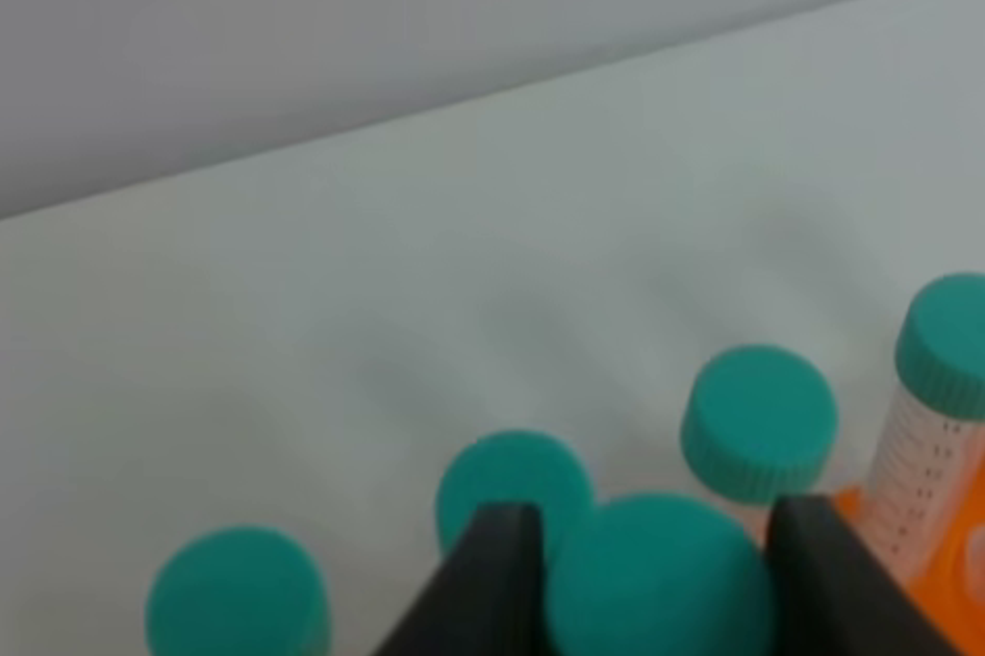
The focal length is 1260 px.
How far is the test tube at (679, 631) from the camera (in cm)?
10.2
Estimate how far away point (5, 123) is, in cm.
34.1
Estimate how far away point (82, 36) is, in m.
0.332
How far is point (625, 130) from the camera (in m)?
0.389
